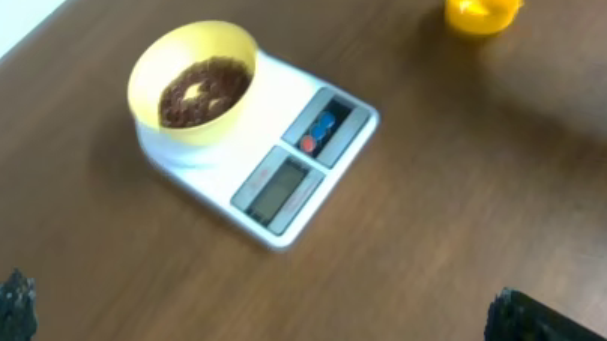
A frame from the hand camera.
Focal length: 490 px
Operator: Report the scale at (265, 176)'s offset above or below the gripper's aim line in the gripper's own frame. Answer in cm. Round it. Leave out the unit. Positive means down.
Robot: 14
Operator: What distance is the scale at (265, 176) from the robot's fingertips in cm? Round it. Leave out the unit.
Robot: 33
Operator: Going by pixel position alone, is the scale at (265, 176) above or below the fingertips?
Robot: above
